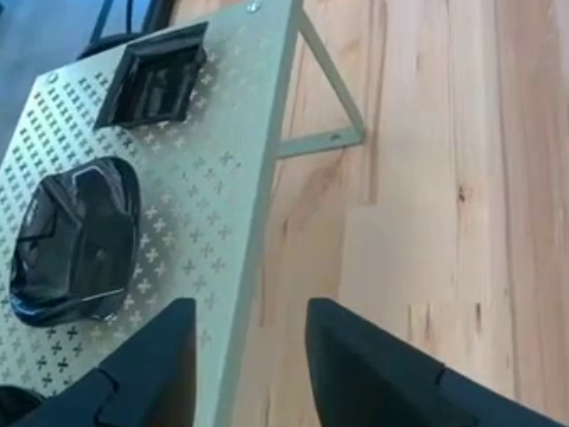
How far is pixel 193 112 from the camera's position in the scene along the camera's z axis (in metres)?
0.289

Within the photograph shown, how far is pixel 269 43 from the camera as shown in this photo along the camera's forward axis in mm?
287

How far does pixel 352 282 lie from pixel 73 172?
184mm

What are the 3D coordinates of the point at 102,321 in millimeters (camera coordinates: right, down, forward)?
(-86, 51, 248)

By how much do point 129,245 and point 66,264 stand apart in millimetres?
35

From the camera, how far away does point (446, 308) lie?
1.059 ft

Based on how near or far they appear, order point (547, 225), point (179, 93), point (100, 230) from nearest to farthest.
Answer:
point (100, 230)
point (179, 93)
point (547, 225)

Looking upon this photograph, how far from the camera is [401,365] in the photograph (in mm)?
77

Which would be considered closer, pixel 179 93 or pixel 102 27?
pixel 179 93

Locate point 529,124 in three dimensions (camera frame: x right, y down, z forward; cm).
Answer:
(14.5, -5.4, 35.5)

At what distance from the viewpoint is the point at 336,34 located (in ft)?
1.545

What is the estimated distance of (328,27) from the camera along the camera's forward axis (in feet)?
1.575

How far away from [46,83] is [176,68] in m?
0.140

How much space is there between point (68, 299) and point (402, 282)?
0.198 meters

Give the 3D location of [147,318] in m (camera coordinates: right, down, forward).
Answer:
(-0.061, 0.047, 0.237)

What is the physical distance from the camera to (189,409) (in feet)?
0.296

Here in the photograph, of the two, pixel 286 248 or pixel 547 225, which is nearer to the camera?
pixel 547 225

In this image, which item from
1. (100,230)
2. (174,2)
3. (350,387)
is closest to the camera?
(350,387)

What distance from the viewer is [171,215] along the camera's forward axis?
261mm

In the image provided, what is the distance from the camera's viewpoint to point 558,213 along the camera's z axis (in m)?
0.322

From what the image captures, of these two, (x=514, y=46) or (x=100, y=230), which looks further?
(x=514, y=46)

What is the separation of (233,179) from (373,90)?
0.677ft

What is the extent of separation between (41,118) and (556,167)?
1.072 feet
